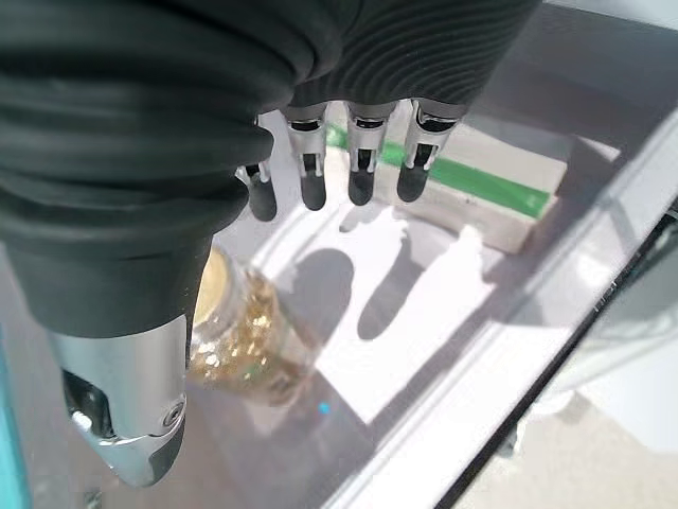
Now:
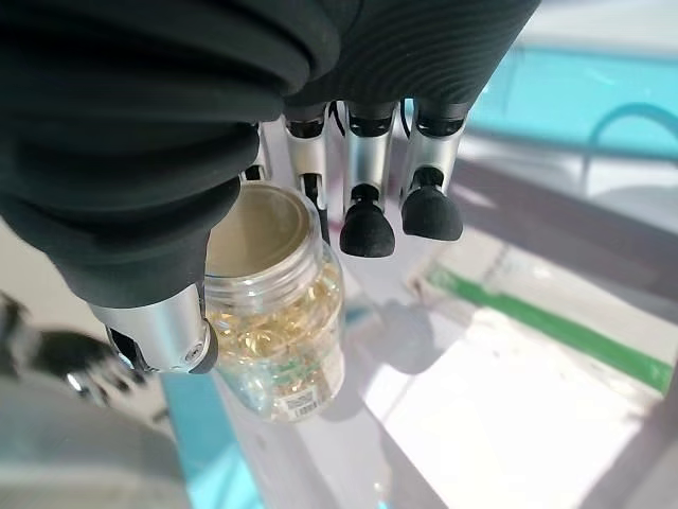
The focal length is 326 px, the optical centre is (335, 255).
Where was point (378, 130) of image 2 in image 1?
on the gripper
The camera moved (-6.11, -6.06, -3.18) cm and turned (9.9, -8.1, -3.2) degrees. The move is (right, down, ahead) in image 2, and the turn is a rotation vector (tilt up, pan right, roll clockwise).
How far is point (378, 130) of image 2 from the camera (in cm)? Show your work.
Match in image 1: it moves with the camera, so can't triangulate
Depth: about 11.9 cm
